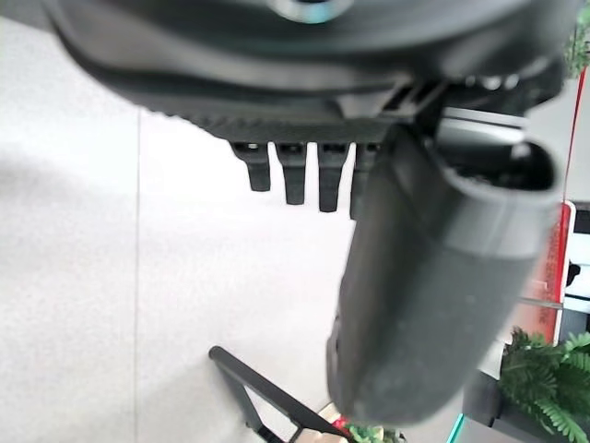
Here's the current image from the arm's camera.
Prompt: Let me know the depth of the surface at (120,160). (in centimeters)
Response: Around 49.3 cm

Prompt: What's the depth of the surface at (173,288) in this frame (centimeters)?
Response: Around 57.8 cm

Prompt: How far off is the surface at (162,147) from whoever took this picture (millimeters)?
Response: Around 549 mm

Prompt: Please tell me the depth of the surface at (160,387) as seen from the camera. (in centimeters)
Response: Around 56.4 cm

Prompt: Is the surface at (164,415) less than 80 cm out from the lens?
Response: Yes

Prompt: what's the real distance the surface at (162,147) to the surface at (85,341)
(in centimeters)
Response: Around 37.3 cm

